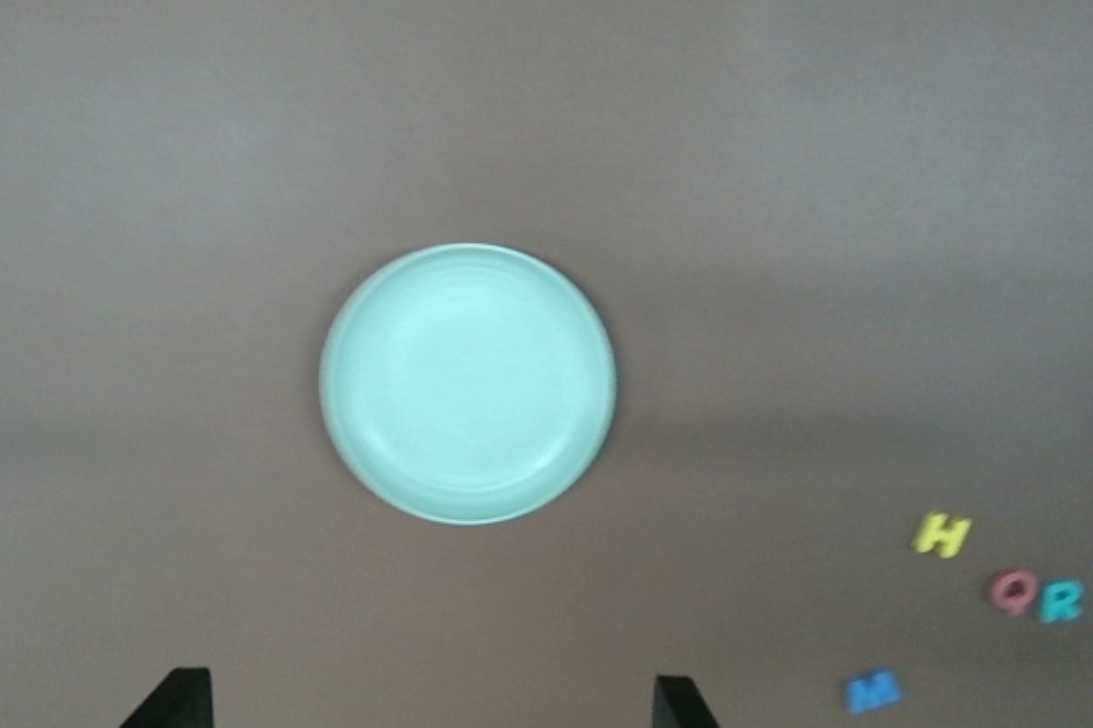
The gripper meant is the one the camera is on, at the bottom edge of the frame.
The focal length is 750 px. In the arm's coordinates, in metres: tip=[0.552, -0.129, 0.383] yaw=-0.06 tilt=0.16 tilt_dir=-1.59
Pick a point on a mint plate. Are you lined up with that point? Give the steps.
Mint plate: at (466, 381)
Spot straight below the gripper: (462, 385)
Offset right in the image ≈ 0.002 m
Offset up in the image ≈ 0.002 m
Image right, in the arm's axes = (cos(yaw), sin(yaw)) = (cos(-0.06), sin(-0.06)) = (0.998, -0.060)
Image up, in the arm's axes = (-sin(yaw), cos(yaw)) = (0.060, 0.998)
Move = offset right × image right + offset up × image up = 0.002 × (0.998, -0.060) + 0.002 × (0.060, 0.998) = (0.002, 0.002) m
New position = tip + move = (0.552, -0.129) + (0.002, 0.002) = (0.554, -0.127) m
Length of the move = √(0.002² + 0.002²) = 0.003 m
Lined up (within 0.02 m)? 0.003 < 0.02, so yes
